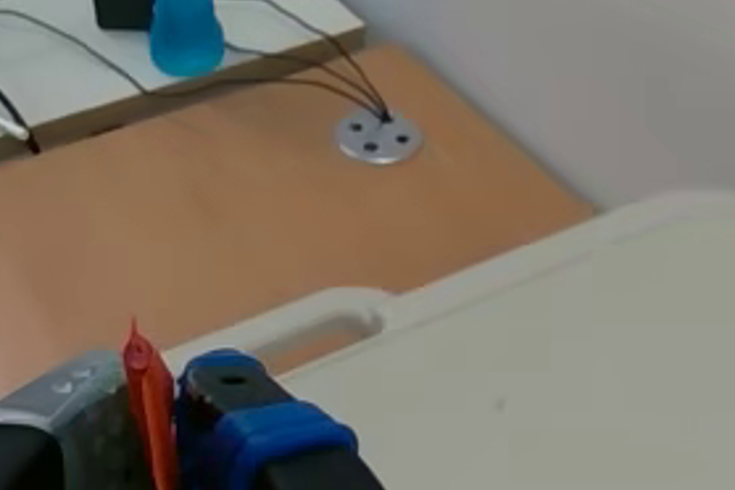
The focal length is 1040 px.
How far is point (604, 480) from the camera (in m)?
0.39
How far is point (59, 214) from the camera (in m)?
0.81
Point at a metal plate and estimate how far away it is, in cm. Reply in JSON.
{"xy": [375, 140], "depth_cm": 87.4}
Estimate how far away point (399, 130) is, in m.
0.89
